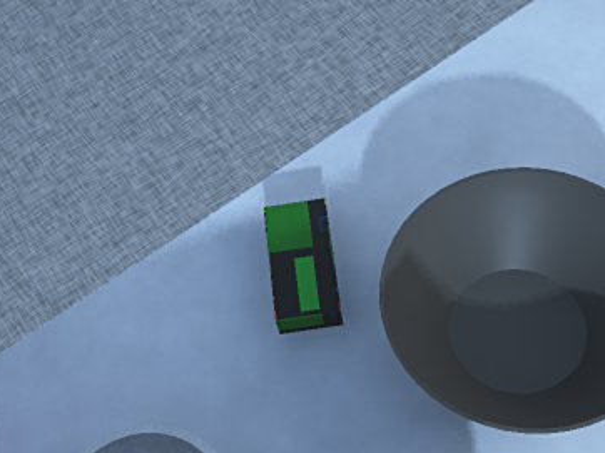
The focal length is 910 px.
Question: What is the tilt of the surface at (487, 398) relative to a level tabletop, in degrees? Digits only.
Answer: 51

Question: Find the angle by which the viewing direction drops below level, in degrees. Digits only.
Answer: 59

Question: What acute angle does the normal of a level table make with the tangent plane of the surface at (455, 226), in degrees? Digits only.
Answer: 36

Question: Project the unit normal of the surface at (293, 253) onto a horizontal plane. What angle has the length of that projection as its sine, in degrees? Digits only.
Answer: 0

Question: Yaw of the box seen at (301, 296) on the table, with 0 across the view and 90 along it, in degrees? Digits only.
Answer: 84

